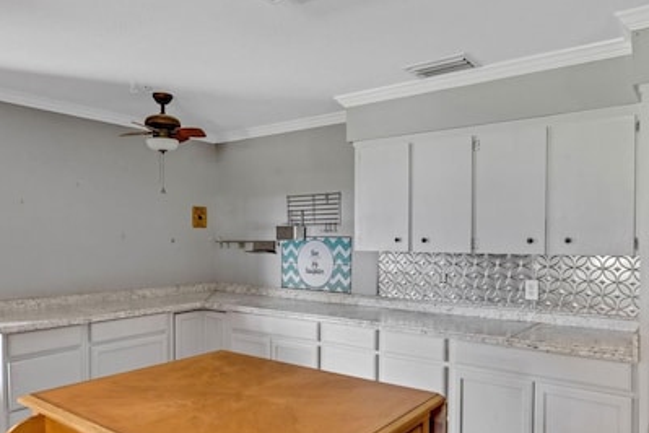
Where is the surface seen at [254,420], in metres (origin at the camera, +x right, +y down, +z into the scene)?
(-0.19, 0.56, 1.34)

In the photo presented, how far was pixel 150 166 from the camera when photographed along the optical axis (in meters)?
4.56

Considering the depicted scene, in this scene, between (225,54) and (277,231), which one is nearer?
(225,54)

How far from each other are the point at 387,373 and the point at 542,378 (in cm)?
93

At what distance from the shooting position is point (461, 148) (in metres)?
3.12

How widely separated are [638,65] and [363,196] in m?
1.87

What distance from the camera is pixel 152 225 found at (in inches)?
179

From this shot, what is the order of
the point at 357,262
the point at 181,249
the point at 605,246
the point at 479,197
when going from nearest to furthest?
the point at 605,246 < the point at 479,197 < the point at 357,262 < the point at 181,249

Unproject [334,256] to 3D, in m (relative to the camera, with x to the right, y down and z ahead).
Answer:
(0.09, 0.34, 4.10)

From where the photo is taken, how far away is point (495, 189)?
9.74 ft

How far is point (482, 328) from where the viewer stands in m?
2.78

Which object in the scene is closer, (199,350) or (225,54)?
(225,54)

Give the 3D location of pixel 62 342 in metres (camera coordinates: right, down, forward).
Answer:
(-1.69, 0.83, 3.32)

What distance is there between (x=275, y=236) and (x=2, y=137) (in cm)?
211

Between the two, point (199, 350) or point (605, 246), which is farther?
point (199, 350)

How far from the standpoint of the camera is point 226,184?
499cm

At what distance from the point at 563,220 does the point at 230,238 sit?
3.18 m

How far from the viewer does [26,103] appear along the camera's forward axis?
375 centimetres

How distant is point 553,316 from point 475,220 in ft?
2.45

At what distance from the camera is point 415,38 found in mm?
2560

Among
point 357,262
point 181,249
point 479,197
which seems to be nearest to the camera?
point 479,197

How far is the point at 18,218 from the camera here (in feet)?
12.3

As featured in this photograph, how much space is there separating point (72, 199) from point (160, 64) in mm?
1598
